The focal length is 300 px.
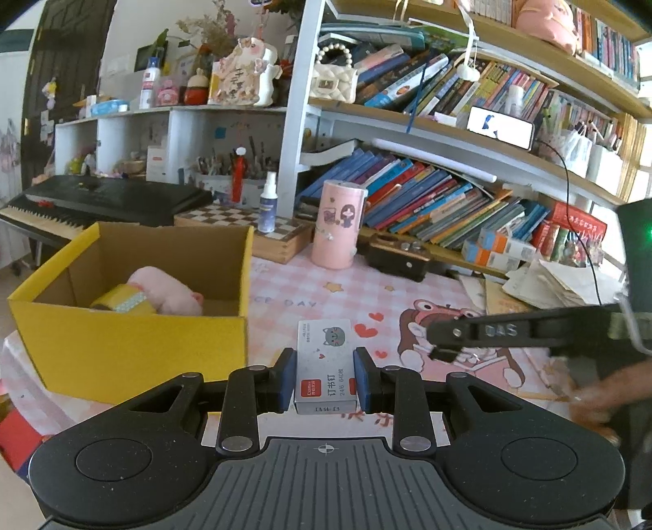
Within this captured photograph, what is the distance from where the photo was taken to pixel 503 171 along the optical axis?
66.4 cm

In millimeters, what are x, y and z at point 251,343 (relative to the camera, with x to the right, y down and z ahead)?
(-93, 77, 357)

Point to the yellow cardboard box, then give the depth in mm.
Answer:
(135, 346), 199 mm

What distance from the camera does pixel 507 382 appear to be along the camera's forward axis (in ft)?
1.16

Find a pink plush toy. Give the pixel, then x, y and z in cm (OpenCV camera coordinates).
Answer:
(163, 287), at (-18.8, 0.8, 31.3)

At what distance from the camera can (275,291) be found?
477 millimetres

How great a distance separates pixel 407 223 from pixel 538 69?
565 mm

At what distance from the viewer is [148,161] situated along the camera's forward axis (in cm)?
82.0

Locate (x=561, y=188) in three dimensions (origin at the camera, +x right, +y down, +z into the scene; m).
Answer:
(0.655, -0.258, 0.639)

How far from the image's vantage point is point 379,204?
0.71 meters

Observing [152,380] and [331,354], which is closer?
[331,354]

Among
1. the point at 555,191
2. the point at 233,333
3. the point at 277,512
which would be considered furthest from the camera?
the point at 555,191

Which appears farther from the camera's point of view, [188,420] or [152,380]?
[152,380]

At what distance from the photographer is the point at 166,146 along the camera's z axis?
0.80 m

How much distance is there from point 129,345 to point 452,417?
0.23 metres

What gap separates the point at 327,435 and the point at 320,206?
1.341 feet

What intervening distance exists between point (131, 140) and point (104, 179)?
0.897 ft

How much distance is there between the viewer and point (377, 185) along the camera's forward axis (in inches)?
27.27

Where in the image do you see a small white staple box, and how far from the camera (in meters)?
(325, 363), 0.142 meters

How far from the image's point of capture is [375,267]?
2.042 feet
